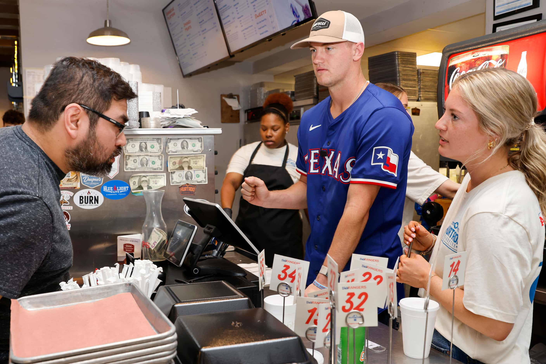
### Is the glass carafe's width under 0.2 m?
Yep

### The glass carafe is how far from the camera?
2.32 m

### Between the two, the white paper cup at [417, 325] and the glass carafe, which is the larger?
The glass carafe

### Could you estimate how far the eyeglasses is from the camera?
1.71 m

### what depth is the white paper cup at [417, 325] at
1.47 m

